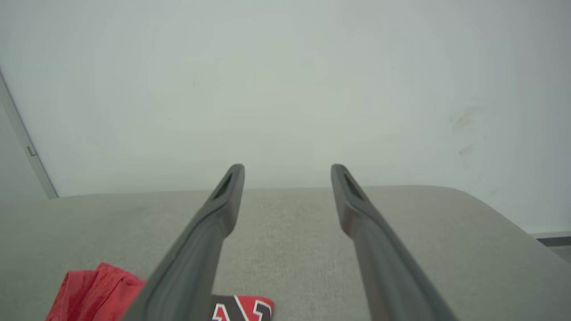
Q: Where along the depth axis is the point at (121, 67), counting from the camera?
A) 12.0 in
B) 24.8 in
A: B
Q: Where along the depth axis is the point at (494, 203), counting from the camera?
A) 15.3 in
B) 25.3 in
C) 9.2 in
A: B
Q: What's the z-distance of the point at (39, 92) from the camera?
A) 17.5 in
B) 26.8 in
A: B
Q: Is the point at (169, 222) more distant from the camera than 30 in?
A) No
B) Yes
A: A
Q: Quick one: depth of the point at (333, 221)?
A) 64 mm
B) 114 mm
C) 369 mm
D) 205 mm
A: C
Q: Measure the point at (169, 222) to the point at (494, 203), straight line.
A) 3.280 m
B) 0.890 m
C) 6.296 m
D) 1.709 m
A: B
